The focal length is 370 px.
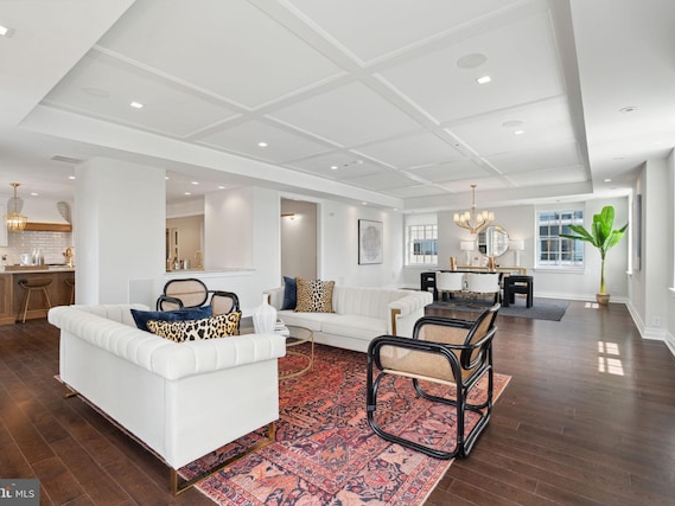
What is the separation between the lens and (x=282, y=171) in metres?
6.48

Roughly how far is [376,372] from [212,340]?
2113mm

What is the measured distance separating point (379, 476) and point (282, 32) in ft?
9.29

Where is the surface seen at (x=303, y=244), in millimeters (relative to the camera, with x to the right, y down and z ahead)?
(-856, -207, 9100)

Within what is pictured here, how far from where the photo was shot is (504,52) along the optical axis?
8.95 feet

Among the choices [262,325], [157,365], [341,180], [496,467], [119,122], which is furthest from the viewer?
[341,180]

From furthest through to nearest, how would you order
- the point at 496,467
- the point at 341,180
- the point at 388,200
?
the point at 388,200 → the point at 341,180 → the point at 496,467

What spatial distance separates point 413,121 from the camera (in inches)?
166

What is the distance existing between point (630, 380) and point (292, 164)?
5.20 meters

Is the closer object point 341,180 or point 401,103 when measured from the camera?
point 401,103

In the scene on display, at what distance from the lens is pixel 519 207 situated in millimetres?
9813

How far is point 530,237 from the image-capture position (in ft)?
31.9

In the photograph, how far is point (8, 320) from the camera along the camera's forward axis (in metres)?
6.19

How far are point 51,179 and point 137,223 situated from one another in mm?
2882

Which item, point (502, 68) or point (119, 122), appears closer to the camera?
point (502, 68)

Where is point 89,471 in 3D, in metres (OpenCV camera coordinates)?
(-1.41, 1.24, 2.08)

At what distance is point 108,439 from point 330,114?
136 inches

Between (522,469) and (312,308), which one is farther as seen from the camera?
(312,308)

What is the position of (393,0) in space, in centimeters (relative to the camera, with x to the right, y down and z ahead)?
(33, -148, 215)

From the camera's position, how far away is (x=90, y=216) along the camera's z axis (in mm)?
4834

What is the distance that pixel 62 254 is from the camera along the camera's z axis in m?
9.59

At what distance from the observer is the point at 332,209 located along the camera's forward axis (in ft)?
29.0

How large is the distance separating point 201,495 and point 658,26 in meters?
3.51
